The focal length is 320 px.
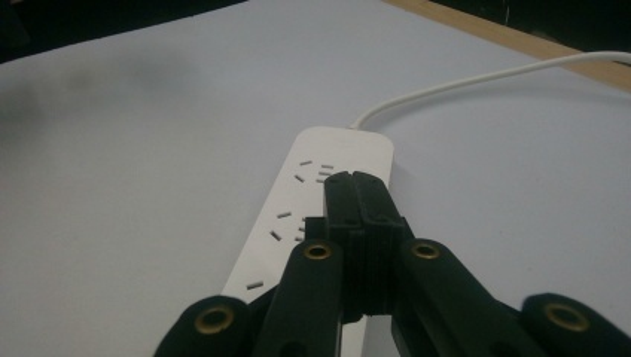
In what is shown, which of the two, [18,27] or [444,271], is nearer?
[444,271]

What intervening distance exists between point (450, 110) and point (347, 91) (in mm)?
98

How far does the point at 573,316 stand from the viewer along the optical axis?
0.06 metres

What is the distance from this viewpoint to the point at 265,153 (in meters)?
0.26

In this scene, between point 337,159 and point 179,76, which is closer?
point 337,159

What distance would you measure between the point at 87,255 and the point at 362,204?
20.1 cm

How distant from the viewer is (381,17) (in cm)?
45.5

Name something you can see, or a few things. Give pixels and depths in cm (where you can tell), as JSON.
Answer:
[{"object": "strip", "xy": [313, 194], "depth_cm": 19.1}, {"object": "cord", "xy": [476, 81]}]

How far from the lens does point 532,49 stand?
1.250ft

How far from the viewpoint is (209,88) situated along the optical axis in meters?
0.34

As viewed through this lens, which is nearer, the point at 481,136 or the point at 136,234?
the point at 136,234

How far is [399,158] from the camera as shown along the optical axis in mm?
252

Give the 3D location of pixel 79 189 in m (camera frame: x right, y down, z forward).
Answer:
(-0.180, 0.009, 0.245)

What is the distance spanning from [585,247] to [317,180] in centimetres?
16.4

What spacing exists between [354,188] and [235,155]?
18.4 centimetres

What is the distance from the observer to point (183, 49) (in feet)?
1.35

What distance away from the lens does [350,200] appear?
0.09m

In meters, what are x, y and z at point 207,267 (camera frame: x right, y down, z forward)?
(-0.065, 0.053, 0.194)
